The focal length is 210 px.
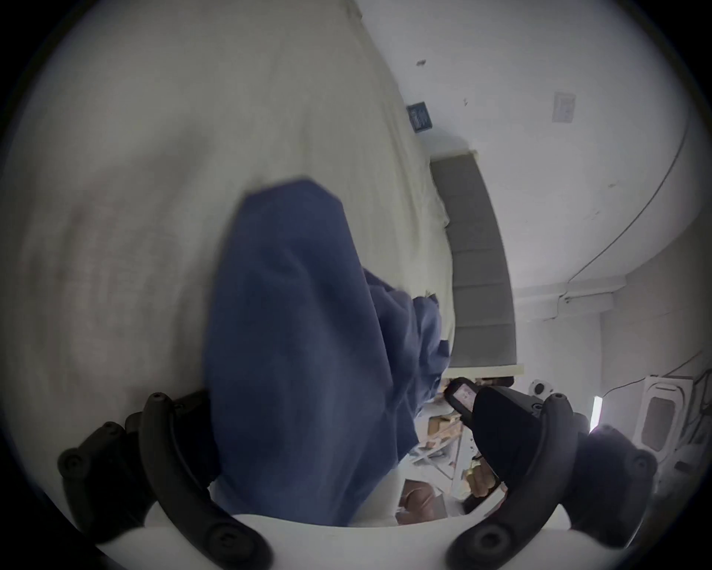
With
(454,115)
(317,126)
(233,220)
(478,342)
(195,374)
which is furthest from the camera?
(454,115)

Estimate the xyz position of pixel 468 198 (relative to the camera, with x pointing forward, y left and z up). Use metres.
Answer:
(0.881, -0.543, 0.422)

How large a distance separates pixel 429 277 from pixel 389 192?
1.039 ft

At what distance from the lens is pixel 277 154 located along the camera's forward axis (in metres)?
0.103

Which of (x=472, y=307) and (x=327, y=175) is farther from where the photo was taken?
(x=472, y=307)

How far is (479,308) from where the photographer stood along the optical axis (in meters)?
0.742

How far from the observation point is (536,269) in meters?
2.213

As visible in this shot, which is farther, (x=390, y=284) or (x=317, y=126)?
(x=390, y=284)

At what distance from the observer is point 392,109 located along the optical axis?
0.404 metres

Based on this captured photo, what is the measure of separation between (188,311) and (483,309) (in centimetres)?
88.0

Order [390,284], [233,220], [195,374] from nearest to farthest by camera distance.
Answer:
[195,374] → [233,220] → [390,284]

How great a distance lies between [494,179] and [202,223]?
1701mm

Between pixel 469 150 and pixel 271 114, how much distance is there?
1315 millimetres

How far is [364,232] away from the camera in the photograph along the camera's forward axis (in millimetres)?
208

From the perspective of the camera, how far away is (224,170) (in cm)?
7.4

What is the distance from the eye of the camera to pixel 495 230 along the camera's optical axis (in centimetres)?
78.9

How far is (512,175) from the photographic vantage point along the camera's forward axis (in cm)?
110.7

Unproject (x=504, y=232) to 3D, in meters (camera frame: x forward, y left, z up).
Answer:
(1.805, -1.532, 0.546)

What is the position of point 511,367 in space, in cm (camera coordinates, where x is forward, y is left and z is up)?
(61.3, -58.2, -30.9)

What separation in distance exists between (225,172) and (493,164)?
1.575 metres

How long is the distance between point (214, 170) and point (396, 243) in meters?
0.264

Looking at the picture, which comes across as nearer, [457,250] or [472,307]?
[472,307]

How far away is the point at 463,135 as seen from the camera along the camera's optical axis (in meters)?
0.916
